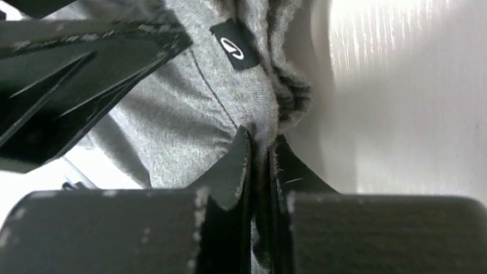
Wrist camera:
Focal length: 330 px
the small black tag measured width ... 0.013 metres
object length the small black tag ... 0.022 metres
